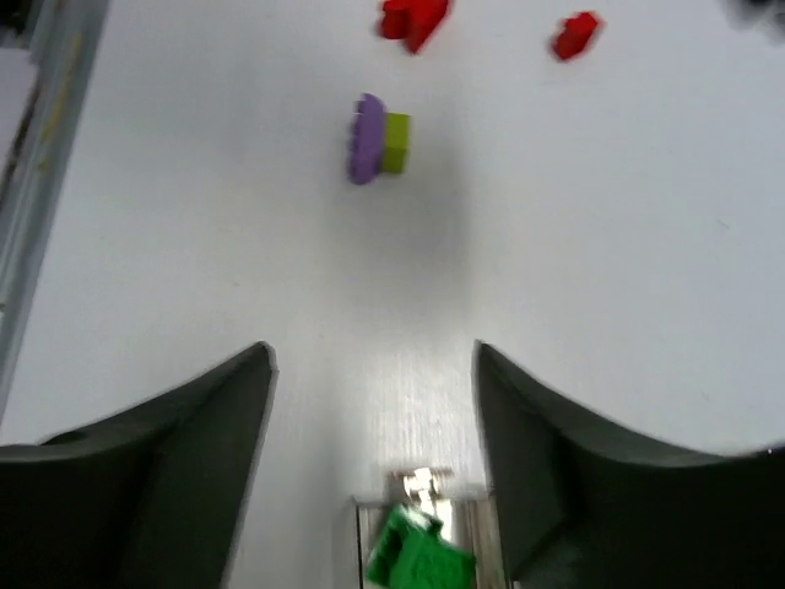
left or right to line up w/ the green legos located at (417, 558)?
I'm going with right.
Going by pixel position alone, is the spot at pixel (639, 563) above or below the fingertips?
The spot at pixel (639, 563) appears below the fingertips in the photo.
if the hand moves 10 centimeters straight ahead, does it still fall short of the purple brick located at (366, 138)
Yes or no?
yes
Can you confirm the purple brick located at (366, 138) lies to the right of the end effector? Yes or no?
no
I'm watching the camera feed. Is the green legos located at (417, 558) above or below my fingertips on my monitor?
In the picture, the green legos located at (417, 558) is below the fingertips.
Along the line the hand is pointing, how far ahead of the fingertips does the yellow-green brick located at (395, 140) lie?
I'd say 23.8 centimeters.
